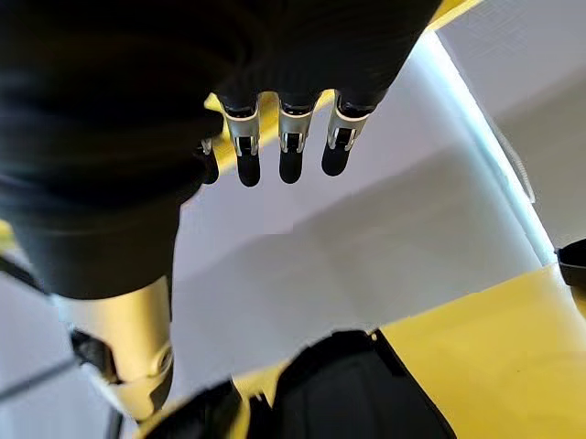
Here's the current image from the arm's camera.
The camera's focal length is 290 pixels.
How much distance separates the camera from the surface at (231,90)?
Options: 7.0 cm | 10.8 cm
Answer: 7.0 cm
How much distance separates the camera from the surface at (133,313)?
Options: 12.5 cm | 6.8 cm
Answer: 6.8 cm
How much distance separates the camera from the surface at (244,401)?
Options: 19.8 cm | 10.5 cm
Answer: 19.8 cm
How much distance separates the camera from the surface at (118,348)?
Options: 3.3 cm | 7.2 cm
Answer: 7.2 cm
